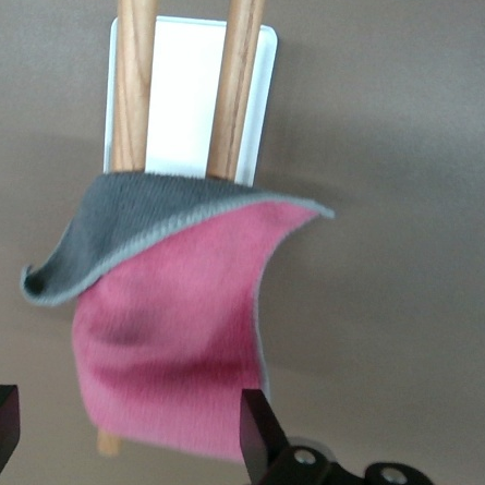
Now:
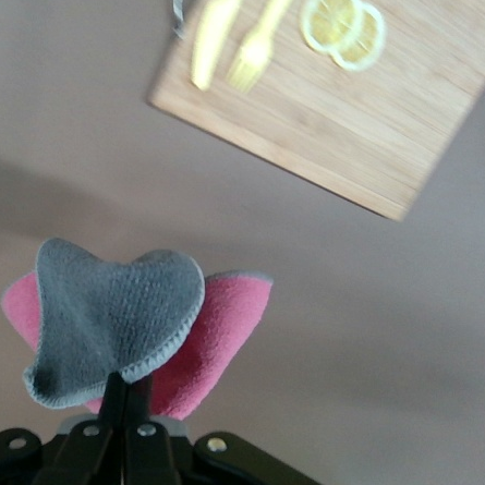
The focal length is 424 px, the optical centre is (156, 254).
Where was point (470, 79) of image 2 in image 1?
out of view
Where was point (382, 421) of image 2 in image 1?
out of view
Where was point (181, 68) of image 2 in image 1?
out of view
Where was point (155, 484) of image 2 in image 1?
on the gripper
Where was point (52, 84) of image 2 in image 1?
out of view
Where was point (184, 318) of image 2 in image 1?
moved
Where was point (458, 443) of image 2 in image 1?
out of view
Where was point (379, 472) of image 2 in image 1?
out of view
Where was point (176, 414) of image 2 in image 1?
moved
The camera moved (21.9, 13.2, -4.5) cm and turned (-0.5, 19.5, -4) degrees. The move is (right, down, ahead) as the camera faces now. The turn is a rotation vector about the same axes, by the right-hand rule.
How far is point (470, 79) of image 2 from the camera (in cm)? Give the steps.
In image 1: out of view, so can't triangulate
Depth by eye ≈ 45.9 cm
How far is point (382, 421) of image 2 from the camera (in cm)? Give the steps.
In image 1: out of view, so can't triangulate
Depth by eye ≈ 64.5 cm
